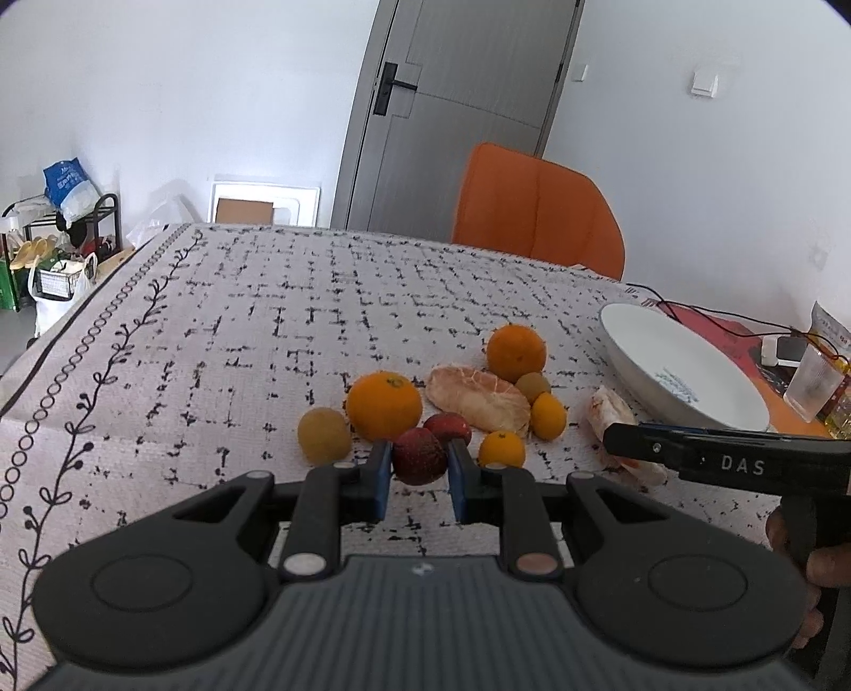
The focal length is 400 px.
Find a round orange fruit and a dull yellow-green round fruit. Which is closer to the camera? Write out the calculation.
Round orange fruit: pixel (515, 348), depth ≈ 26.8 cm
Dull yellow-green round fruit: pixel (323, 430), depth ≈ 17.8 cm
Comparison: 17.8 < 26.8
Closer: dull yellow-green round fruit
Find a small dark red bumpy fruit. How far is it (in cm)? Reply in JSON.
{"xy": [418, 452], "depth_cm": 13.8}
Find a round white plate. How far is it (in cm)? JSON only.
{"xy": [686, 382], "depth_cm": 35.0}
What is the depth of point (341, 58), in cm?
123.3
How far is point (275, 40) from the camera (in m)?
1.115
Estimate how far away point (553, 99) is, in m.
1.489
